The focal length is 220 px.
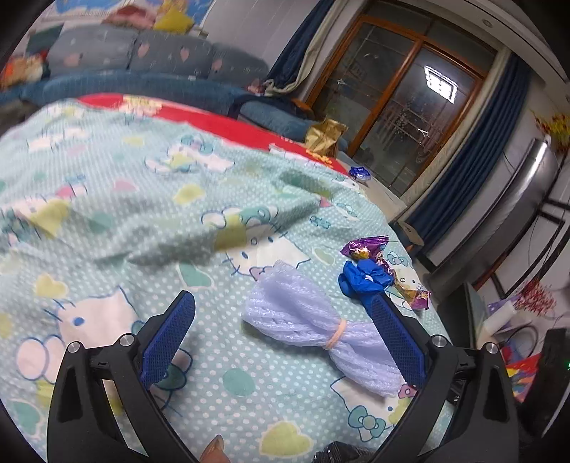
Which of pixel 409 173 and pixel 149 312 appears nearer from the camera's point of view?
pixel 149 312

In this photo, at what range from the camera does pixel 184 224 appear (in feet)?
0.511

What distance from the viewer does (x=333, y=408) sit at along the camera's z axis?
0.120 m

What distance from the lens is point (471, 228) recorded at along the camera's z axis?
1531mm

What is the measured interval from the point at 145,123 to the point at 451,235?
235.8cm

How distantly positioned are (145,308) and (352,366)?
0.152 meters

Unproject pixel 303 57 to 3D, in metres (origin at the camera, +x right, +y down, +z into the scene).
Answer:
(0.235, -2.078, 1.950)

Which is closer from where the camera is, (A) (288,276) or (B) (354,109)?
(A) (288,276)

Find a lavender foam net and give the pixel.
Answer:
(306, 321)

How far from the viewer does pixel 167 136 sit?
271 mm

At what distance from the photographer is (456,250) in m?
1.447

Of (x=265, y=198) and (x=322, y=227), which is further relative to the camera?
(x=322, y=227)

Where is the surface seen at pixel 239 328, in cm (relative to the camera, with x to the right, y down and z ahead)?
(-3.2, 6.8, 14.5)

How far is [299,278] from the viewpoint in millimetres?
154

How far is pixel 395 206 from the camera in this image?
1296 millimetres

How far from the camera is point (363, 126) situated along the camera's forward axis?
212.5 centimetres

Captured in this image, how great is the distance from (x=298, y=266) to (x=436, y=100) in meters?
2.600

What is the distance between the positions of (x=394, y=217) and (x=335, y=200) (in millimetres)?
864

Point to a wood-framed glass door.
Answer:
(403,118)

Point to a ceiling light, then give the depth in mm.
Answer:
(441, 84), 1475 mm
